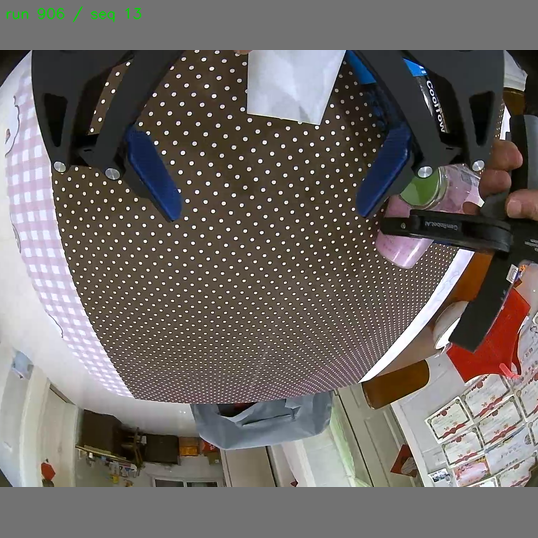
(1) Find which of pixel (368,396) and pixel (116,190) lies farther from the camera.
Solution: I think pixel (368,396).
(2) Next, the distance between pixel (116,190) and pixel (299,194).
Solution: It comes to 16.6 cm.
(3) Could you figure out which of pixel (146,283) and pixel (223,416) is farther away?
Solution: I think pixel (223,416).
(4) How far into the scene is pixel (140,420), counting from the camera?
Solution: That's 227.0 cm.
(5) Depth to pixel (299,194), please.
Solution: 19.1 cm or so.
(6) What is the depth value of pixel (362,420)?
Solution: It's 162.9 cm away.
